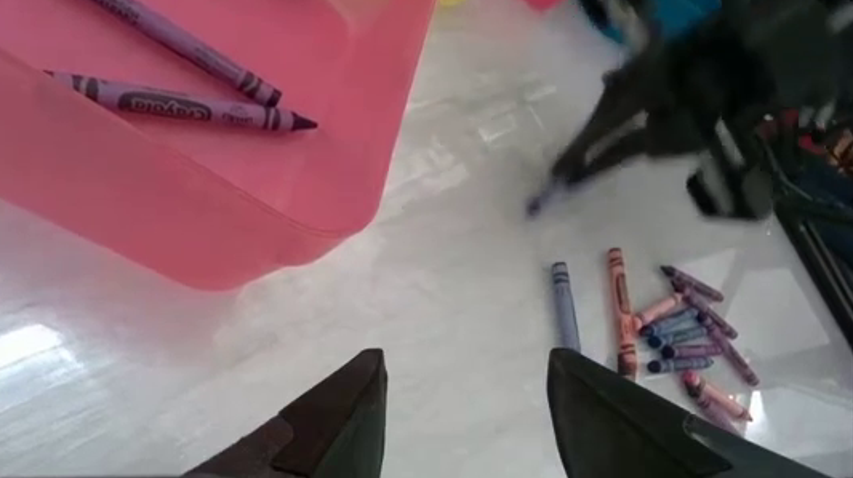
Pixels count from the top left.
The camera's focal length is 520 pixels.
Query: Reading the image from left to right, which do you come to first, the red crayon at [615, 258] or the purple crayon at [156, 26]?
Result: The purple crayon
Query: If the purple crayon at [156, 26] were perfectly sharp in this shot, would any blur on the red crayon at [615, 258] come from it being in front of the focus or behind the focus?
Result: Behind the focus
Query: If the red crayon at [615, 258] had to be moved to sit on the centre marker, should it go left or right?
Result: Left
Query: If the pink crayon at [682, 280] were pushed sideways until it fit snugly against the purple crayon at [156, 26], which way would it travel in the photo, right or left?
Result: Left
